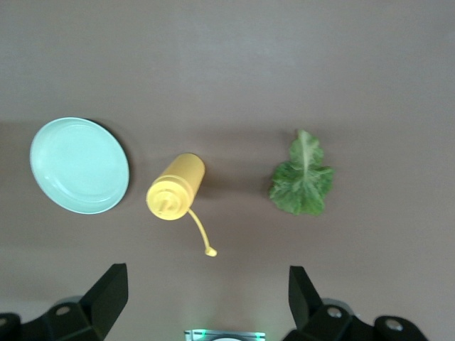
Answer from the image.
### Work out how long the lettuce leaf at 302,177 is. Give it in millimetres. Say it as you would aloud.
one hundred fifty-six millimetres

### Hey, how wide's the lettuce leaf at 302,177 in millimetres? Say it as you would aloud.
one hundred eight millimetres

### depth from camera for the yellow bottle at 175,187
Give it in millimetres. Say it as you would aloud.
three hundred eighty-six millimetres

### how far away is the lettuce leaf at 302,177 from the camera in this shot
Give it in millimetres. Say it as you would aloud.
five hundred seventeen millimetres

